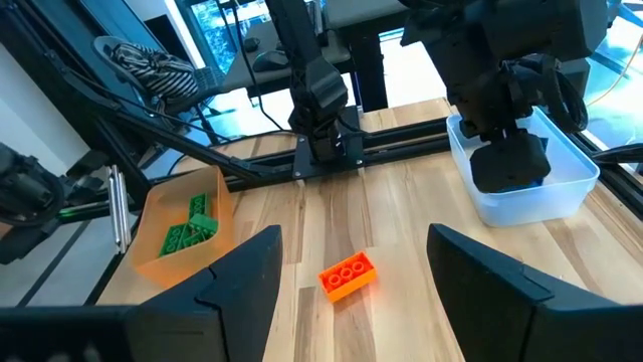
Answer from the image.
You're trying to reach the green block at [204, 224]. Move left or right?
Left.

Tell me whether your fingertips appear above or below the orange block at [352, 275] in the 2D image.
Above.

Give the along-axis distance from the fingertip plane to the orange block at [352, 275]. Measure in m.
0.230 metres.

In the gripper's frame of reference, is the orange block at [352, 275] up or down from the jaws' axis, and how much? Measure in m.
Down 0.187 metres.

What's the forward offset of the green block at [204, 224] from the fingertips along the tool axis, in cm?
35.2 centimetres.

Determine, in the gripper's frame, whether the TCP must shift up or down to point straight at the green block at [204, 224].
Down.

